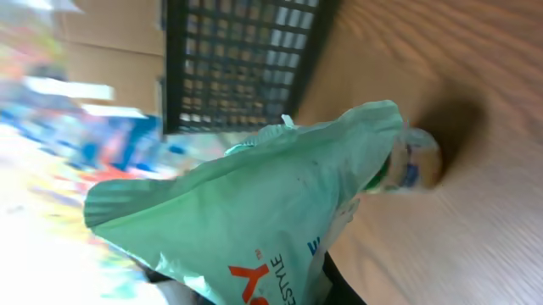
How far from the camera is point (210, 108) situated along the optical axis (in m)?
0.511

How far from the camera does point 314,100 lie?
51.5 centimetres

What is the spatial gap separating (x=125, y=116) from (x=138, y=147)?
12.6cm

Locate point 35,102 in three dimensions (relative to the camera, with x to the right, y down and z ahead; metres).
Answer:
(-0.706, -0.146, 0.822)

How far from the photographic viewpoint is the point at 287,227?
75 millimetres

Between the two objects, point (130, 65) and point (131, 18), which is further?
point (130, 65)

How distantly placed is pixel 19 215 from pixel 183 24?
45.46 inches

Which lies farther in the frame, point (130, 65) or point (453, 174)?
point (130, 65)

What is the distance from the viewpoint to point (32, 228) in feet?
3.644

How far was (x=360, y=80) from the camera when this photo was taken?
0.380 meters

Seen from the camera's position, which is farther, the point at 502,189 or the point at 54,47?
the point at 54,47

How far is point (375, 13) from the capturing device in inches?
14.14

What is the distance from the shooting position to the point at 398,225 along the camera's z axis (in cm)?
29.1

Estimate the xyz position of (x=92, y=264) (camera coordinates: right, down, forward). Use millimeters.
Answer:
(-845, 545, 1308)

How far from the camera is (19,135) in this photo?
0.865 meters

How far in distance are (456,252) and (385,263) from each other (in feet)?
0.295

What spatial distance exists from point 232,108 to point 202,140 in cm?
51.8

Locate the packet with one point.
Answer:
[254, 203]
